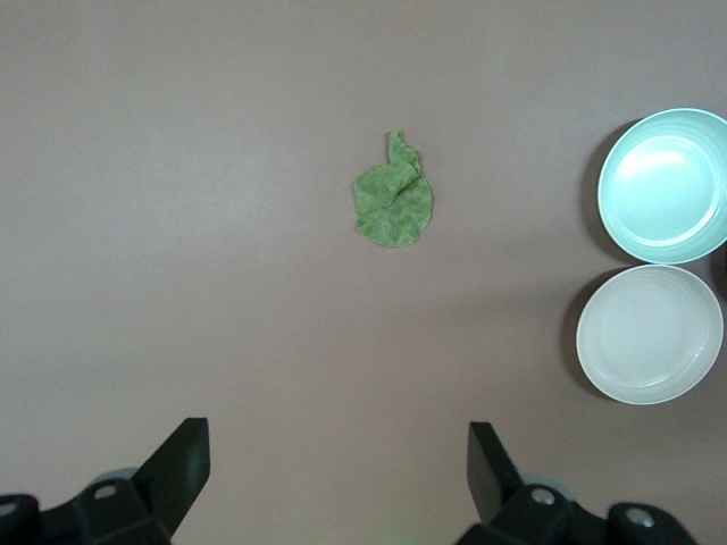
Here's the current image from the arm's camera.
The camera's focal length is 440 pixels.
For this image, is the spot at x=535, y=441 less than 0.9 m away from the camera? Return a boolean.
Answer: True
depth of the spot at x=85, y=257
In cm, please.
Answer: It's about 61.2 cm away.
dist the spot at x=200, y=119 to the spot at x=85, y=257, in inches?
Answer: ~9.9 in
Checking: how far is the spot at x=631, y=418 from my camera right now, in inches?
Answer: 25.1 in or so.
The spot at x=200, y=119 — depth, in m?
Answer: The depth is 0.581 m.
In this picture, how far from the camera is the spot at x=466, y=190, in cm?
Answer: 59.1 cm, roughly.
